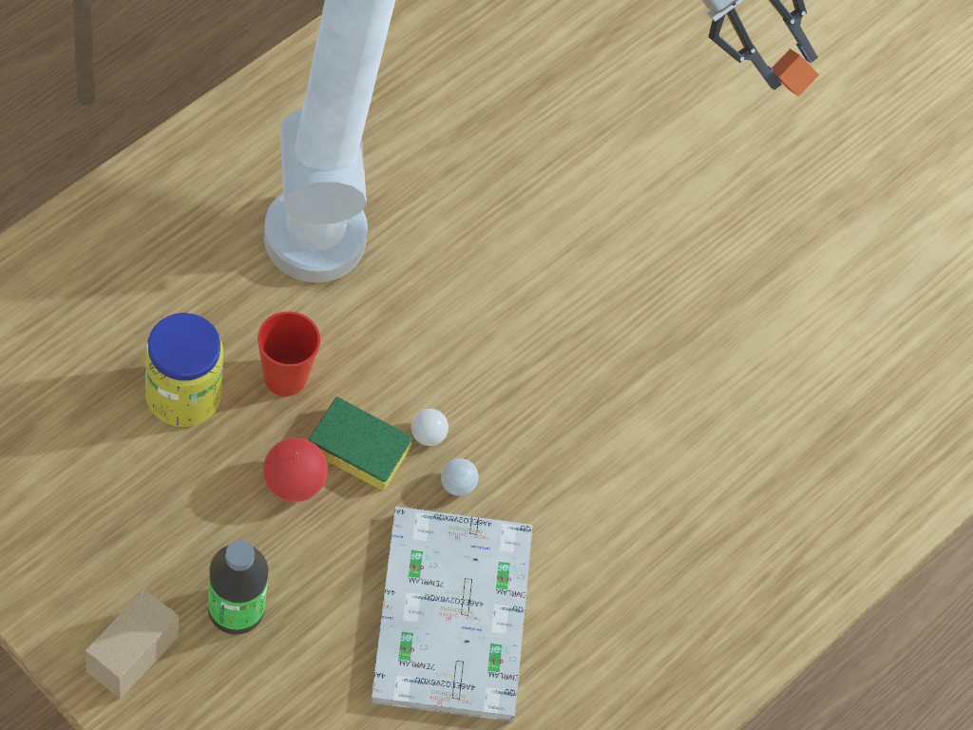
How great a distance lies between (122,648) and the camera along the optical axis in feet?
8.843

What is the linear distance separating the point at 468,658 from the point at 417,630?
64mm

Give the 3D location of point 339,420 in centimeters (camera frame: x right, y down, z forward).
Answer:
(-16.8, 6.4, 289.0)

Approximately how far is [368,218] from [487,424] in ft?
1.006

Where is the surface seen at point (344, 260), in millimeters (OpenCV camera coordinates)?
(-167, -123, 2983)

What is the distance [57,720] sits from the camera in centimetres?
339.1

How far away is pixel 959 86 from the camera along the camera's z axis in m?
3.247

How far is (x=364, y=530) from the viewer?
112.67 inches

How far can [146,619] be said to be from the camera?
2.714m

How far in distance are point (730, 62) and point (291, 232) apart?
0.636 meters

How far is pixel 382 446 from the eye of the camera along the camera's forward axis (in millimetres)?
2881

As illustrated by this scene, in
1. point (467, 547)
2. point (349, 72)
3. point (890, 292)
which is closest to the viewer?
point (349, 72)

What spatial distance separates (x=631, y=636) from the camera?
283.9 centimetres

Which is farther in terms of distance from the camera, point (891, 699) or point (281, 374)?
point (891, 699)

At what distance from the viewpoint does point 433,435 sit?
288.9 centimetres

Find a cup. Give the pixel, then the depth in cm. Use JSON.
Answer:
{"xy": [287, 351], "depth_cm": 293.5}

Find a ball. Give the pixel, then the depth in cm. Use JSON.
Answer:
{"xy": [459, 477], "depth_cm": 286.1}

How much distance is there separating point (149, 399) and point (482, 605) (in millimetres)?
446

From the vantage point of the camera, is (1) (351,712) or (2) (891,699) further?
(2) (891,699)
